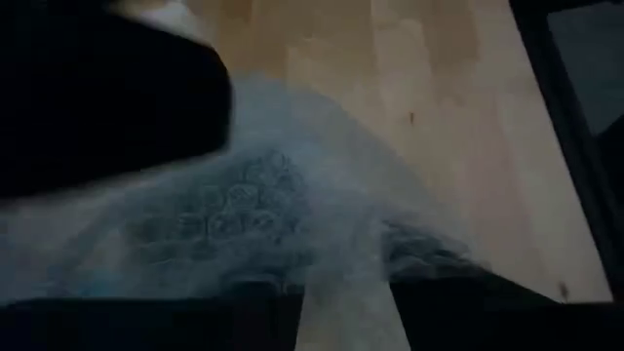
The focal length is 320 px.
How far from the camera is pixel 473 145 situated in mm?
239

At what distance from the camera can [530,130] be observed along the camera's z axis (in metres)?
0.23

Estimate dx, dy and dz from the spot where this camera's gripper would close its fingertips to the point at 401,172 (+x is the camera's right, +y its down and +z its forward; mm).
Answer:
(58, -24, 138)

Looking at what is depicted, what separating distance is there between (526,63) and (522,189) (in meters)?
0.11

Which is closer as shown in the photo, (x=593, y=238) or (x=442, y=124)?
(x=593, y=238)

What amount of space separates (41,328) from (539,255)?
0.24 m

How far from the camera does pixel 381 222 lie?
24.4cm

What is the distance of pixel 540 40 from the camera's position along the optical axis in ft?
0.84

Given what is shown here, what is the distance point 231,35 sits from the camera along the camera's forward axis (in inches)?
13.86

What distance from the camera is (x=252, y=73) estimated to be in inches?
12.75

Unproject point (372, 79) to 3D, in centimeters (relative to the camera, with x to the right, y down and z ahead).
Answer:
(5.3, -8.9, 28.3)

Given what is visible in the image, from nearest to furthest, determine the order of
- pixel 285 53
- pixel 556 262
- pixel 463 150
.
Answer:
1. pixel 556 262
2. pixel 463 150
3. pixel 285 53

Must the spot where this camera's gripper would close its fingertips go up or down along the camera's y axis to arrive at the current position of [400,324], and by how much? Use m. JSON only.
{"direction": "down", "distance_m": 0.078}

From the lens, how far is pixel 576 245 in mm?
198

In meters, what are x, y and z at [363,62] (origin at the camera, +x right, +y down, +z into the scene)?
(0.045, -0.107, 0.293)

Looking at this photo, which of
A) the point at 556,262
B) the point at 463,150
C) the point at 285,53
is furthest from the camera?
the point at 285,53

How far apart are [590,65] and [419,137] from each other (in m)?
0.14

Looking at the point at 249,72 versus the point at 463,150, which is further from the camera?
the point at 249,72

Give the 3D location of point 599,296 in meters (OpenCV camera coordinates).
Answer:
(0.168, 0.070, 0.185)

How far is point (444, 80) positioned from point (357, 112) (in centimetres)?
7.7

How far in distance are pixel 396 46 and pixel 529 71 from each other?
0.362ft

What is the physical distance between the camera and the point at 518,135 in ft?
0.76

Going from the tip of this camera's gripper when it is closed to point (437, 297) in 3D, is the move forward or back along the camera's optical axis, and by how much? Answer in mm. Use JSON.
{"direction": "back", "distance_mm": 41}

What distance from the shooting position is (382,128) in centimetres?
26.4

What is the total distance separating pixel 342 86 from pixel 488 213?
0.16m

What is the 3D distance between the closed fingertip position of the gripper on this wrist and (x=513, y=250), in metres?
0.16

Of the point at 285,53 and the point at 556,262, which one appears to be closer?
the point at 556,262
